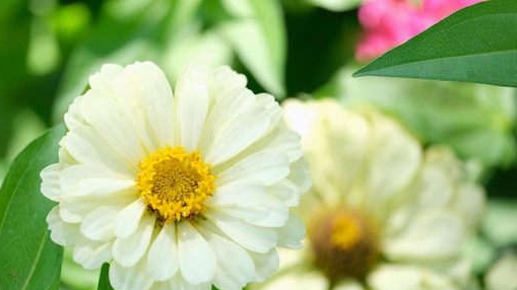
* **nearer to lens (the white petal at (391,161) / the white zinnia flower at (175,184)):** the white zinnia flower
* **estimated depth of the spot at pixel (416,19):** 41.2 cm
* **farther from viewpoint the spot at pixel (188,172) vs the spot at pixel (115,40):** the spot at pixel (115,40)
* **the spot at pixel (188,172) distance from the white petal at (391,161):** 12.3 cm
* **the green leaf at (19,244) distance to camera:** 29.9 cm
